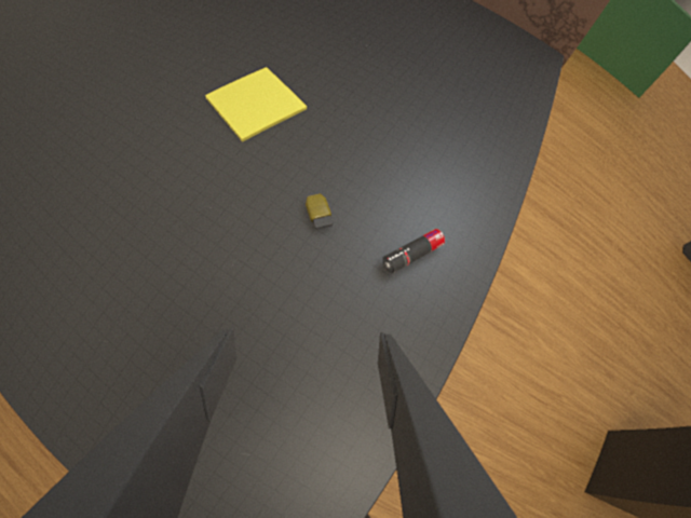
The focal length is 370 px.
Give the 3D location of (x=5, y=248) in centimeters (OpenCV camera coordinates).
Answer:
(-38.1, -1.2, 29.8)

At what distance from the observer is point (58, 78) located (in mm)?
391

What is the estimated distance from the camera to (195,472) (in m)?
0.27

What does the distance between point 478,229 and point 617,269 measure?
1418mm

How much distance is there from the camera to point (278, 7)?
496 mm

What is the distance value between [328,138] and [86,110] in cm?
32.1

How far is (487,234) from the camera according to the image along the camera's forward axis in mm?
393

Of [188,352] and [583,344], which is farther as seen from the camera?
[583,344]

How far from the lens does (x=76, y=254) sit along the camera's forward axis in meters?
0.31

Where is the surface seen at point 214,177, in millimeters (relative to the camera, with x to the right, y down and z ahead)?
(-136, -85, 367)

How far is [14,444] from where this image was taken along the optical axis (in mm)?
756

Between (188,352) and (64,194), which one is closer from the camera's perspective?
(188,352)

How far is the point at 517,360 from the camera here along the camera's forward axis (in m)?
1.13

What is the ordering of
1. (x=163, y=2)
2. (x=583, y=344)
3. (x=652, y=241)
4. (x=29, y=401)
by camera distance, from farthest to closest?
1. (x=652, y=241)
2. (x=583, y=344)
3. (x=163, y=2)
4. (x=29, y=401)

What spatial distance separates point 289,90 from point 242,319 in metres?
0.28

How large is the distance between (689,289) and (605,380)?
93.7 centimetres

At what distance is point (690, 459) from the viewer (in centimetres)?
64.4
